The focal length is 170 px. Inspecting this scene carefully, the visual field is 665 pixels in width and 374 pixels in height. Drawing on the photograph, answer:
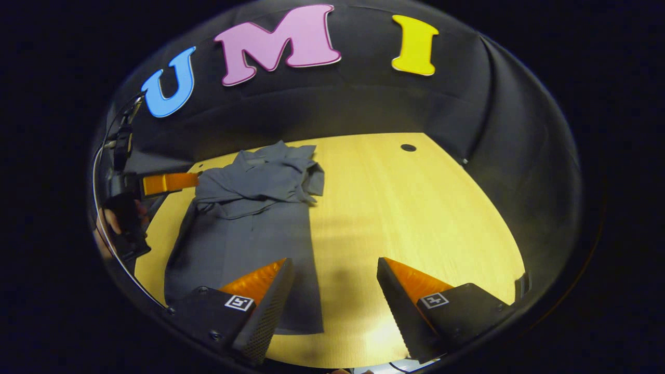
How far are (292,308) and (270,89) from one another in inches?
23.68

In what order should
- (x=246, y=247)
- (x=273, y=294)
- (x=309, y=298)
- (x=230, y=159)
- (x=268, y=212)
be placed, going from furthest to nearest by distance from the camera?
(x=230, y=159)
(x=268, y=212)
(x=246, y=247)
(x=309, y=298)
(x=273, y=294)

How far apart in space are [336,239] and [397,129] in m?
0.523

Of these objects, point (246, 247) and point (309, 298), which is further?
point (246, 247)

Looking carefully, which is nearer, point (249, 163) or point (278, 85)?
point (278, 85)

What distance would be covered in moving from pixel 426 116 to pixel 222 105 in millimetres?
732

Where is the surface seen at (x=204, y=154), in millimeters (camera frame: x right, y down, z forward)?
(-598, -196, 584)

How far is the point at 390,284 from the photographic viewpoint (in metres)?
0.099

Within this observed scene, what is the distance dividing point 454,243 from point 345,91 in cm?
53.3

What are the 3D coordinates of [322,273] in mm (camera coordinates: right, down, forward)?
(-19, 156, 247)

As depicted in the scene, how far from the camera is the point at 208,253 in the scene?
26.5cm

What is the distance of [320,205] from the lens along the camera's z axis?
36.7 centimetres

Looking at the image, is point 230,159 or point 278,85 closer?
point 278,85

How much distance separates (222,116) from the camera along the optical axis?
1.421ft

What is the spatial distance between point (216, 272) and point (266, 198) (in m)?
0.225

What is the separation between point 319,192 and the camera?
0.391 metres

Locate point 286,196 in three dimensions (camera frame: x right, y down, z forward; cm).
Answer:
(-9.7, 1.1, 33.3)

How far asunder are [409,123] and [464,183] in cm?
33.6

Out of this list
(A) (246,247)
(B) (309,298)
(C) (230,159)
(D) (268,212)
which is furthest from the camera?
(C) (230,159)

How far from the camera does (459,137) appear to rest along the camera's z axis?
1.763ft

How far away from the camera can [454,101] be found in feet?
1.351

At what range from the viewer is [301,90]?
409 mm

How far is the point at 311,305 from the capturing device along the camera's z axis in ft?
0.644
